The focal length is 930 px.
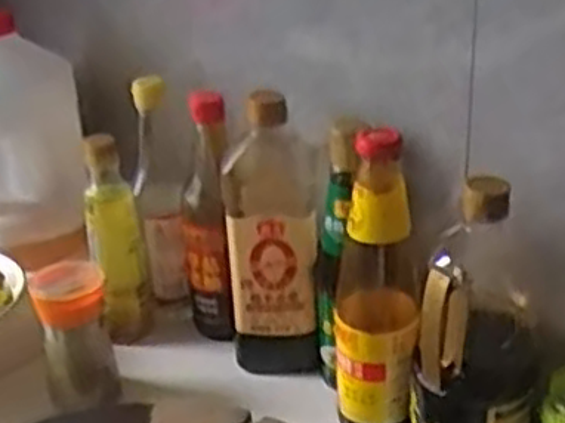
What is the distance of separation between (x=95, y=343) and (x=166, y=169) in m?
0.20

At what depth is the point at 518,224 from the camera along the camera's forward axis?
2.369 feet

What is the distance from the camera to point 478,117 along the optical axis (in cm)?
72.7

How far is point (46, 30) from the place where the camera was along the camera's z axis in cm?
113.8

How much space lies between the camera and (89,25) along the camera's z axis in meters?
1.13

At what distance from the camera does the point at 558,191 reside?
69.3 cm

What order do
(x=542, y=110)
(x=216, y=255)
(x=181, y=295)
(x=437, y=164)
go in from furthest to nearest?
(x=181, y=295) → (x=216, y=255) → (x=437, y=164) → (x=542, y=110)

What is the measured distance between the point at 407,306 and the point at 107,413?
264mm

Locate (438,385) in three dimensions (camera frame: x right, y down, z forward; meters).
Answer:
(0.120, 0.134, 0.701)

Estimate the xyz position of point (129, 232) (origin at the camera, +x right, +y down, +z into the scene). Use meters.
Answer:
(-0.142, 0.021, 0.905)

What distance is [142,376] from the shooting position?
0.93 m

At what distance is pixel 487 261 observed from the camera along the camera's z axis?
0.74m

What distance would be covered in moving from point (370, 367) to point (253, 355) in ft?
0.61

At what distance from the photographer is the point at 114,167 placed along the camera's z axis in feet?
2.93

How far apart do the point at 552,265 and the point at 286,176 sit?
26.3 cm

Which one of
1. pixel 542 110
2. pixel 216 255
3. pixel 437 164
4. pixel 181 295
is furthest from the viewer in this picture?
pixel 181 295

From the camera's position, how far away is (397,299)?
2.464 feet

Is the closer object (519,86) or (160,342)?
(519,86)

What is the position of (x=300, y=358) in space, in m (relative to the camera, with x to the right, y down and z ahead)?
(0.019, 0.144, 0.909)

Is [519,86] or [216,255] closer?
[519,86]

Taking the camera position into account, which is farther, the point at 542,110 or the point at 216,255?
the point at 216,255

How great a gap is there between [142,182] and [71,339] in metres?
0.19

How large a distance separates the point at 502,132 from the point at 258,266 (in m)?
0.25
